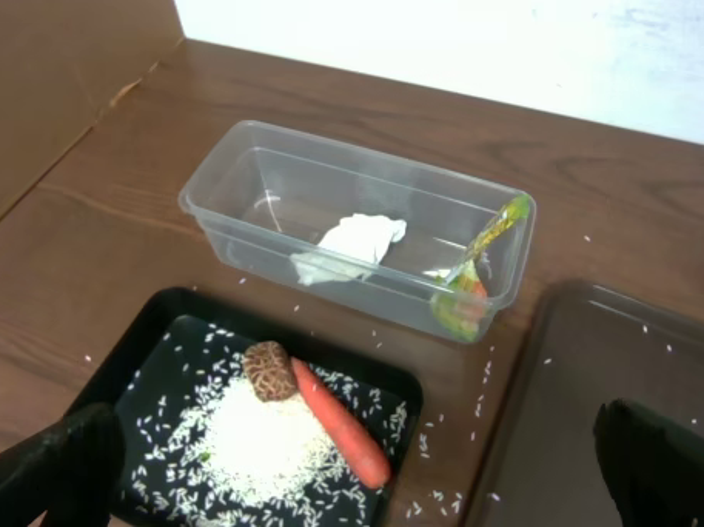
gripper to the carrot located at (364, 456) move?? left right up down fwd back
[a] right: 1 millimetre; down: 248 millimetres; forward: 212 millimetres
[b] right: 1 millimetre; up: 248 millimetres; forward: 212 millimetres
-> a
does the gripper need to shift left to line up with the black tray located at (176, 318)
[a] Yes
[b] No
-> a
How far ahead of the fingertips is the black tray located at (176, 318), measured along the gripper's pointing direction?
[a] 342 millimetres
[b] 162 millimetres
[c] 36 millimetres
[d] 77 millimetres
-> a
